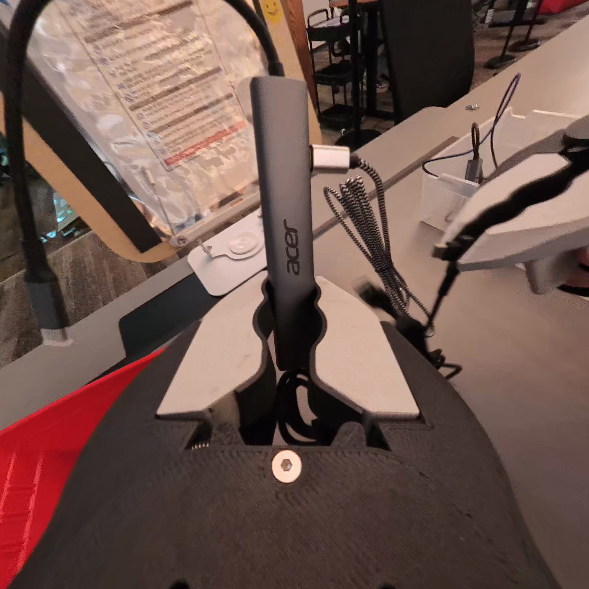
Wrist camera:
Measured in 3D, the distance from the spot at (227, 411) to the spot at (75, 45) is 37.5 centimeters.
In this image, the depth of the spot at (227, 411) is roughly 6.6 centimeters.
The depth of the spot at (209, 54) is 28.7 centimeters.
